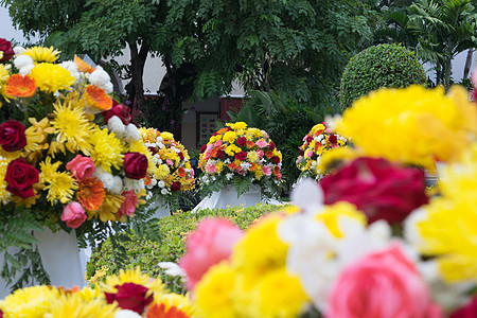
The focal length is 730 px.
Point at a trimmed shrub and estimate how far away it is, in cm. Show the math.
Location: (169, 243)
Edges: (86, 275), (281, 207)
Size in the image = sqrt((281 - 86)^2 + (275 - 207)^2) = 207 px
Actual size ≈ 120.6 cm
Depth = focal length * actual size / size in the image = 730 * 120.6 / 207 = 425.3 cm
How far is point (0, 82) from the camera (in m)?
3.220
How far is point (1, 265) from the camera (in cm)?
319.9
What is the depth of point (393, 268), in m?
2.179
